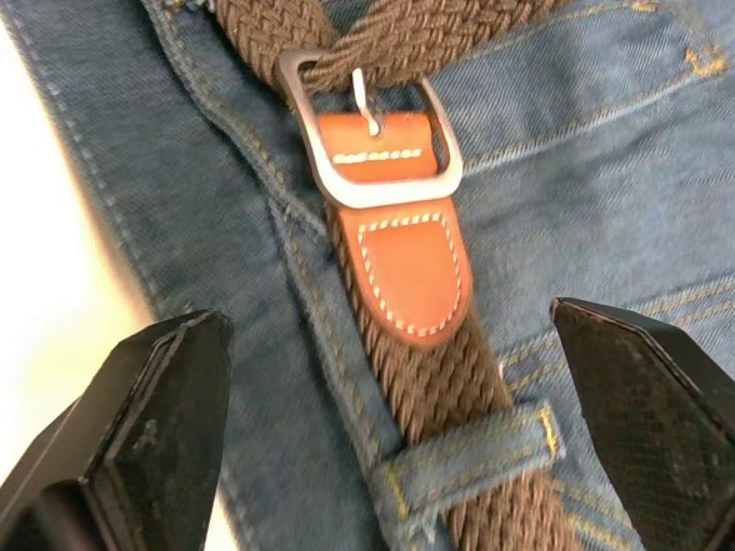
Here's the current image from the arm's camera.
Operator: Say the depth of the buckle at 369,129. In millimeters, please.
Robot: ~114 mm.
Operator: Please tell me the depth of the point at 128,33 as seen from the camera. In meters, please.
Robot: ~0.118 m.
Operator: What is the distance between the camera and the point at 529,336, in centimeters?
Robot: ~13.1 cm.
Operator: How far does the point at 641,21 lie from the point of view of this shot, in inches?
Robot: ~6.6 in.
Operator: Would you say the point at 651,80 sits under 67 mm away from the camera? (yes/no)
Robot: No.
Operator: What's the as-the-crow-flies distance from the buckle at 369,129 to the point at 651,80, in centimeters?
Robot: ~11.1 cm.
